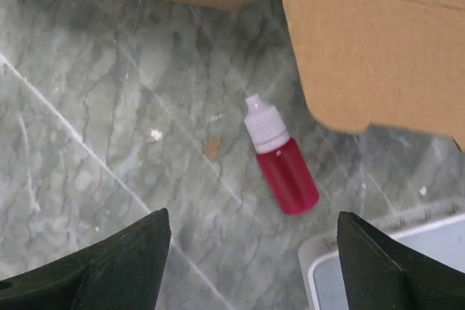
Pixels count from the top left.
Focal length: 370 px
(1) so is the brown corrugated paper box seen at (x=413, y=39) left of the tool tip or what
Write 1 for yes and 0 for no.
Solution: 0
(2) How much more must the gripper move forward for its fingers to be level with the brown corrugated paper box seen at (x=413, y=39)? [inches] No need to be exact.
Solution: 1 in.
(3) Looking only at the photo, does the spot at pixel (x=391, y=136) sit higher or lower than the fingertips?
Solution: Higher.
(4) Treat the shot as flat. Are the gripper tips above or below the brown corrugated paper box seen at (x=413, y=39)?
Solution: Below.
